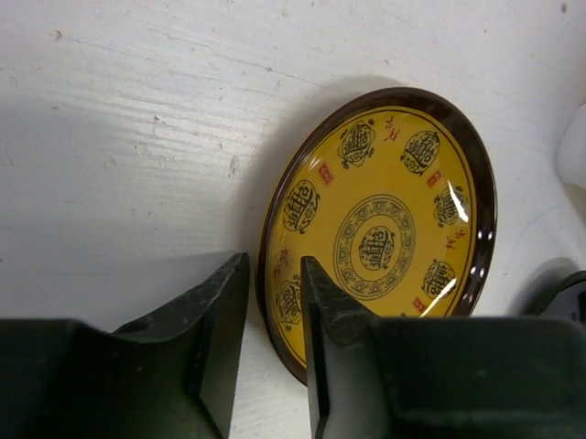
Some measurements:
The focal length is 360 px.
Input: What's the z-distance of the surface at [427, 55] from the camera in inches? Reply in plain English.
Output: I'd estimate 7.2 inches.
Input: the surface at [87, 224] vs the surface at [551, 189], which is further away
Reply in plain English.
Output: It's the surface at [551, 189].
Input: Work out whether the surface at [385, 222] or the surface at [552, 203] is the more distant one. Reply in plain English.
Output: My answer is the surface at [552, 203].
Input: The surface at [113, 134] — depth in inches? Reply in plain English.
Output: 4.7 inches from the camera.
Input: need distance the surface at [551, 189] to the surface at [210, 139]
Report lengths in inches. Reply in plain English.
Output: Roughly 10.2 inches.
